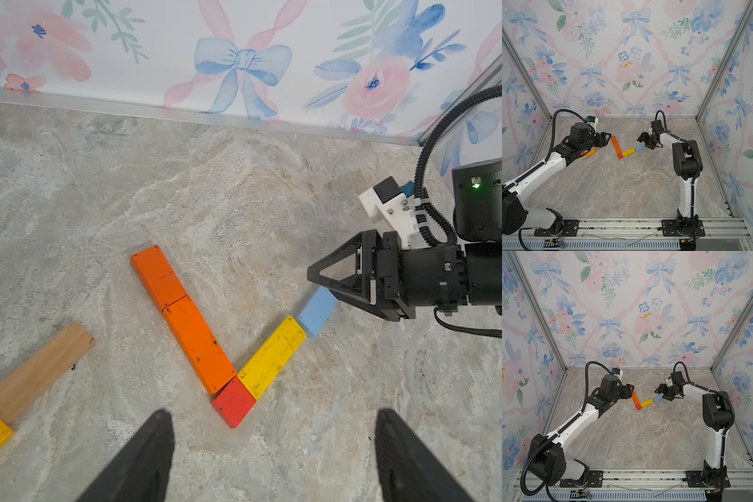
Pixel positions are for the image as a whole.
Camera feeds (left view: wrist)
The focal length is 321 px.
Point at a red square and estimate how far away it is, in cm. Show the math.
Position in the image: (233, 402)
Opposite edges: (221, 390), (247, 414)
Apparent size = √((247 − 221)² + (414 − 390)²) = 35 px
Real size ≈ 3.2 cm
Distance from the camera = focal length × real size / apparent size = 321 × 3.2 / 35 = 29.3 cm
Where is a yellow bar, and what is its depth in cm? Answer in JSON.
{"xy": [272, 358], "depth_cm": 33.7}
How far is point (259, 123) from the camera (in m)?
0.528
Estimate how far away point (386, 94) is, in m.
0.616
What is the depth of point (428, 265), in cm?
31.1
